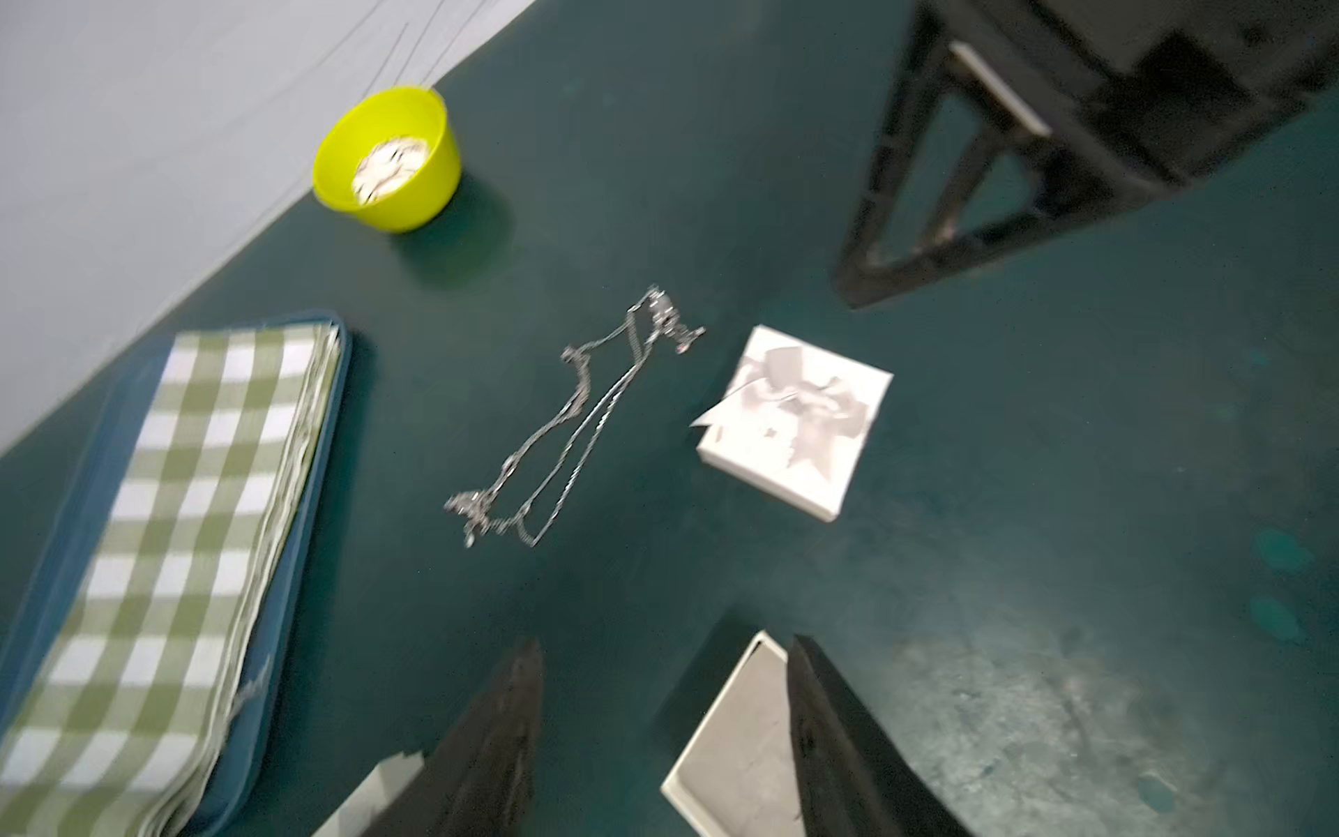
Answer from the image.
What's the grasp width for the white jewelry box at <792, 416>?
7.3 centimeters.
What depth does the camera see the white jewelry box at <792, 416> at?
24.4 centimeters.
